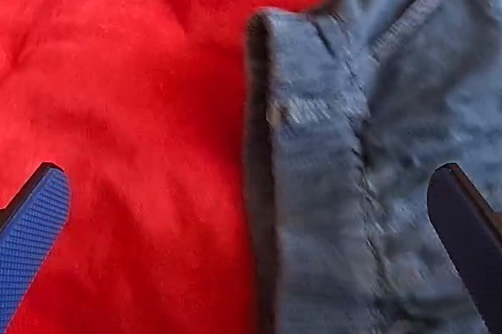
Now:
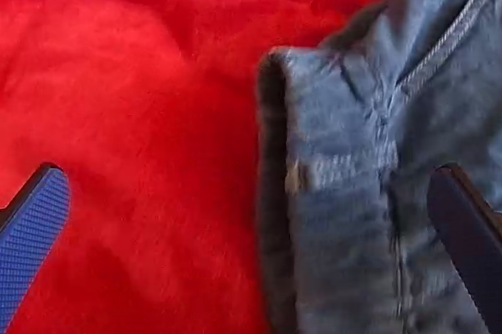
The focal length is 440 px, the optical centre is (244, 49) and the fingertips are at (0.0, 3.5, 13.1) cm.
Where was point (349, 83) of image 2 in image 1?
[322, 37]
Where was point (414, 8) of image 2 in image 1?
out of view
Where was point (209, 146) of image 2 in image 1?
[202, 101]
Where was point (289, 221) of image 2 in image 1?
[272, 157]
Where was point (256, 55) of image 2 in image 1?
[244, 22]
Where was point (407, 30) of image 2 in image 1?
out of view
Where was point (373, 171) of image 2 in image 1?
[343, 114]
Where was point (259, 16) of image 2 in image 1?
out of view
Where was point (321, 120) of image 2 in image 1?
[298, 66]
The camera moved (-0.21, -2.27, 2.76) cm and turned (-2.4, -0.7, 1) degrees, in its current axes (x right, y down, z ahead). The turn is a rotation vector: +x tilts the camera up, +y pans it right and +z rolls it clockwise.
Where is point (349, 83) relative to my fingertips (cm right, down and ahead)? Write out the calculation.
In image 1: (322, 37)
Lens distortion: small
Without the rotation = (322, 37) rotated by (2.4, 0.7, -1) degrees = (327, 17)
Shift in y = 17 - 83 = -66 px
Pixels from centre = 17 - 49 = -32 px
Depth = (focal length * move down - pixels from centre * move ahead) / shift = (440 * (-2.27) - (-32) * 2.76) / (-66) = (-998.8 - (-88.32)) / (-66) = -910.48 / (-66) = 13.8 cm
Right of the camera = (x - centre x) * depth / focal length = (349 - 244) * 13.8 / 440 = 3.3 cm
Down from the camera = (y - centre y) * depth / focal length = (83 - 49) * 13.8 / 440 = 1.1 cm
From the fingertips = (right, down, depth) - fingertips = (3.3, 1.1, 13.8) - (0.0, 3.5, 13.1) = (3.3, -2.4, 0.7) cm
Would closing now pinch that exact spot? no
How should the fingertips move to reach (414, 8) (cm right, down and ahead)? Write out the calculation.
In image 1: out of view, so can't triangulate
Depth by eye: about 16.0 cm
Right of the camera: about 6.6 cm
Down from the camera: about -1.6 cm
From the fingertips = (right, down, depth) - fingertips = (6.6, -1.6, 16.0) - (0.0, 3.5, 13.1) = (6.6, -5.1, 2.9) cm
Would closing now pinch that exact spot? no
